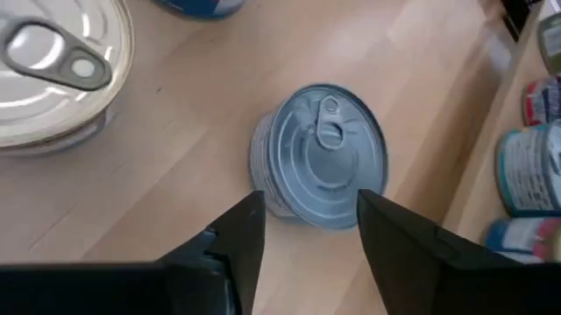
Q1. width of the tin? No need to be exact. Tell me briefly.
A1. The estimated width of the tin is 9 cm.

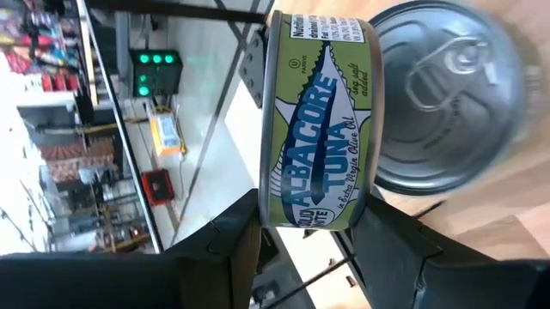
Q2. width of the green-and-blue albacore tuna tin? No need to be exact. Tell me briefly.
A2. The estimated width of the green-and-blue albacore tuna tin is 3 cm.

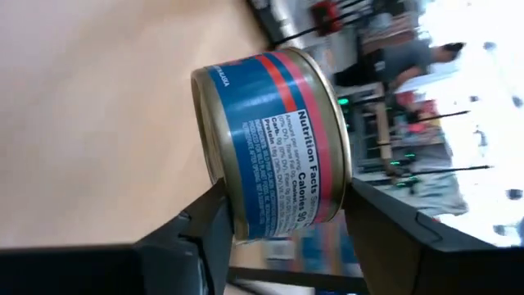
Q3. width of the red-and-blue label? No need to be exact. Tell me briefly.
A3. The estimated width of the red-and-blue label is 3 cm.

